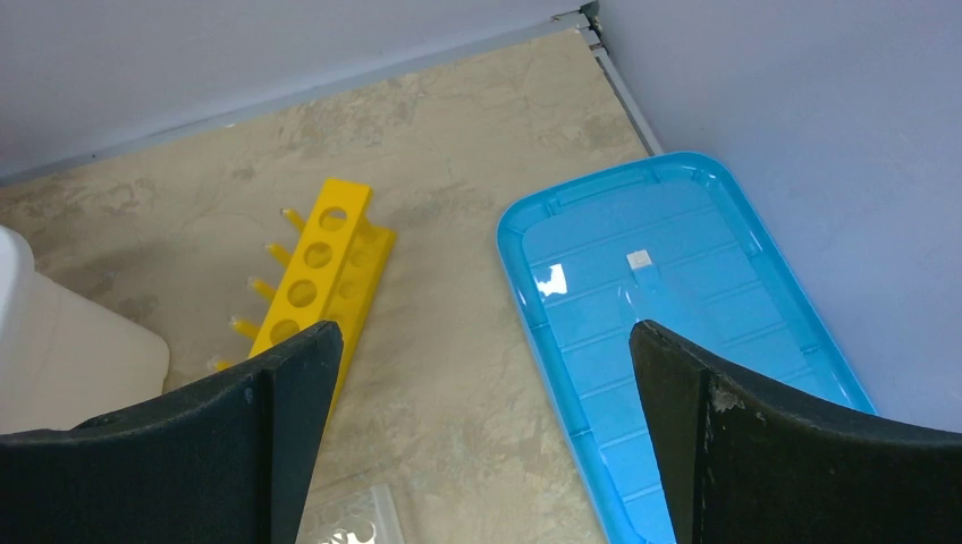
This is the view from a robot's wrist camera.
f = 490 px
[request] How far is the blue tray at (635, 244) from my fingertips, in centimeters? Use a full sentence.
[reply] The blue tray sits 33.8 cm from the gripper's fingertips.
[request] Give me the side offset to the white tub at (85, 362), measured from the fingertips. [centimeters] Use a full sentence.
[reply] The left-right offset of the white tub with respect to the end effector is 27.5 cm to the left.
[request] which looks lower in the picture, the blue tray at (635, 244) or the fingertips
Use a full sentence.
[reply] The fingertips are lower in the picture.
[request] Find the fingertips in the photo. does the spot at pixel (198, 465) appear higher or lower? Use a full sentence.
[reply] In the photo, the spot at pixel (198, 465) appears lower than the fingertips.
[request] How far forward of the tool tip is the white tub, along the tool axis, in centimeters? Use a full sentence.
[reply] The along-axis distance from the fingertips to the white tub works out to 8.1 cm.
